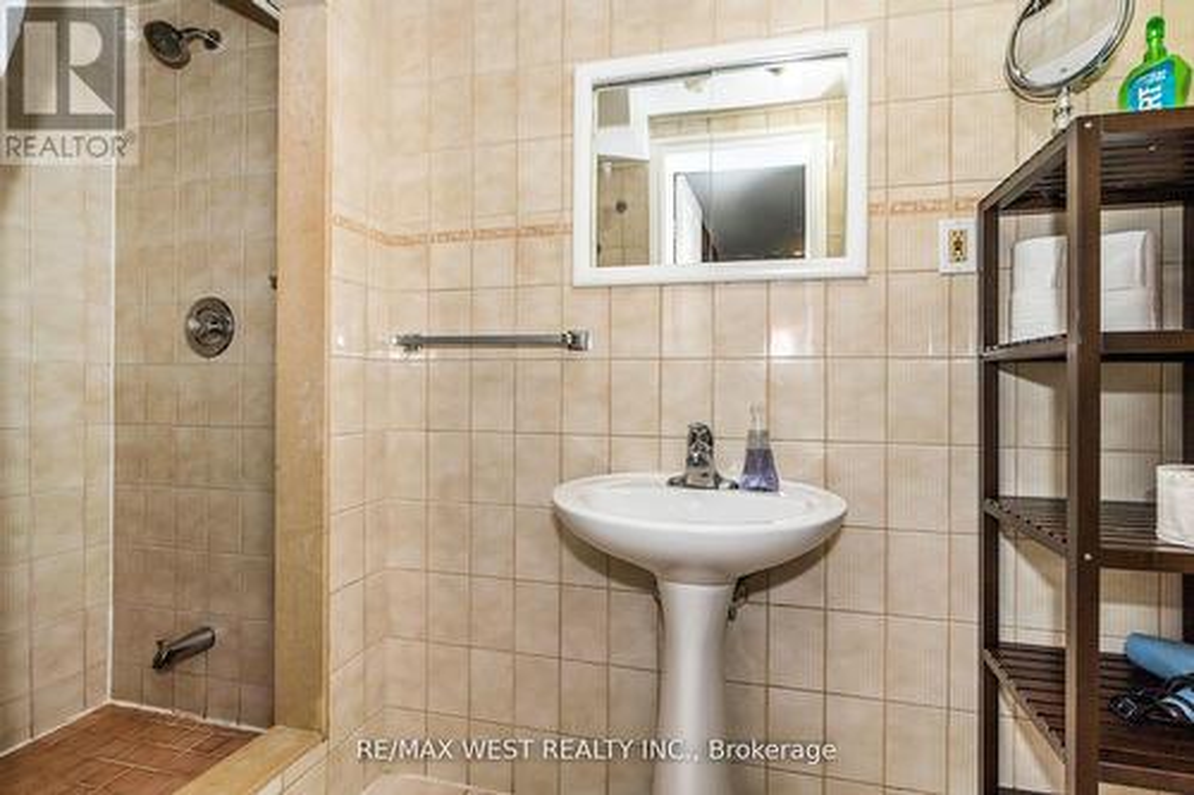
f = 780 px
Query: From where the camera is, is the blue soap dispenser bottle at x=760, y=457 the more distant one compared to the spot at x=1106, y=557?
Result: yes
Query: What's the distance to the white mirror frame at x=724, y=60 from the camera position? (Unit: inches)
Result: approx. 68.5 inches
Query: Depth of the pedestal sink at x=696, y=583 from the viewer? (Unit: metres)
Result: approx. 1.481 metres
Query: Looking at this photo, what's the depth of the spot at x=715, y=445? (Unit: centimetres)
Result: approx. 173.7 centimetres
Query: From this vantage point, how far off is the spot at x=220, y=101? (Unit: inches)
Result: approx. 79.8 inches
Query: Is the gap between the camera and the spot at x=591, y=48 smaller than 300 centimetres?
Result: yes
